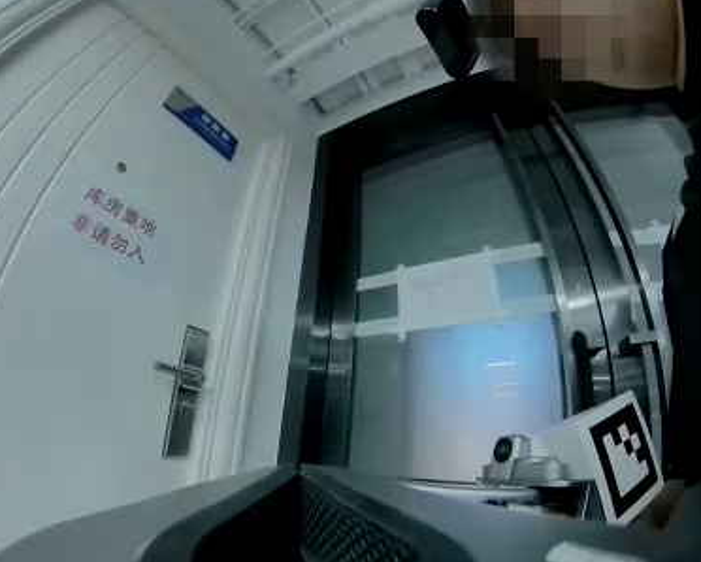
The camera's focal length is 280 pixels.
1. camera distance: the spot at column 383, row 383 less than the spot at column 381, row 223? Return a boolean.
true
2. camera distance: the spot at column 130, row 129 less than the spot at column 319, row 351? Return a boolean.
true
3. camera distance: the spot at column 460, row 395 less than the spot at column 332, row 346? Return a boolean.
true
